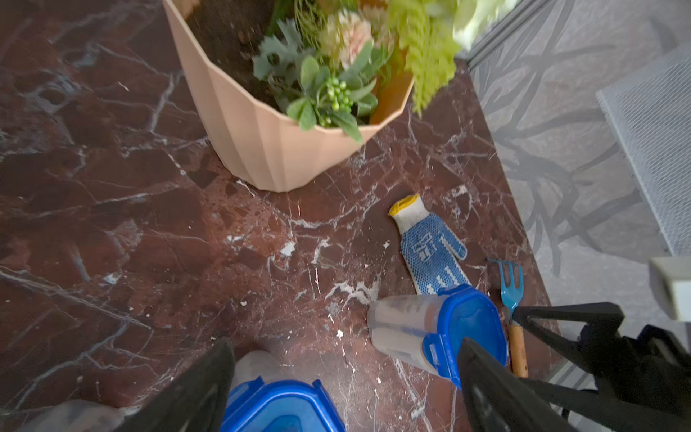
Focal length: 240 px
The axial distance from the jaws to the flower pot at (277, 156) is 137 millimeters.
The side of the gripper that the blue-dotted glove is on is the right.
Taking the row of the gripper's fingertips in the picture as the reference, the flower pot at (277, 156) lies above it.
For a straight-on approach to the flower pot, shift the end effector 55 millimeters left and 38 millimeters up.
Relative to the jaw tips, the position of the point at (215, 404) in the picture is lower.
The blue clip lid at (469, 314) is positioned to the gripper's right.
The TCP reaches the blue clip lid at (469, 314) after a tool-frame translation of 121 millimeters right, 96 millimeters down and 105 millimeters forward.
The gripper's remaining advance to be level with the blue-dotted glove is 293 millimeters.
